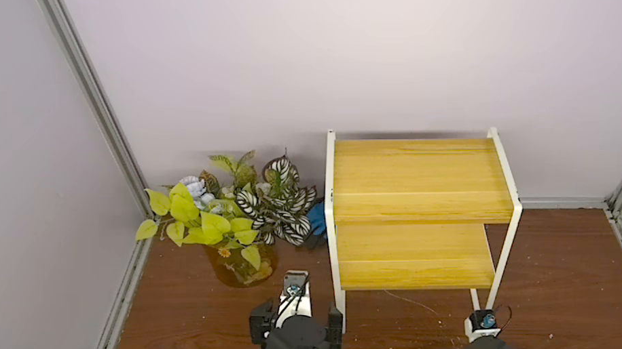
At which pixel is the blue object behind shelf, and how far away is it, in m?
(318, 226), 1.154 m
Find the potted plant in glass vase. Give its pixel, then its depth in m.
(241, 209), 0.850 m
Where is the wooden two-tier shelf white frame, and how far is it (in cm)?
(412, 215), 76.4 cm
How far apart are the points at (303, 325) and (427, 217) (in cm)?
26.0
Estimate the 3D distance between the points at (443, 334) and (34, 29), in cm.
95.9
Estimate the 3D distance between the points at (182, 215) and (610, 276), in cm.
94.0
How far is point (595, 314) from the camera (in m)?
1.081
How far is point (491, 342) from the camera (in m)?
0.592
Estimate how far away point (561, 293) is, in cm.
108.0
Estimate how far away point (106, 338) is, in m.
1.059
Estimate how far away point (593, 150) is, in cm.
112.8
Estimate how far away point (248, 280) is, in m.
1.076
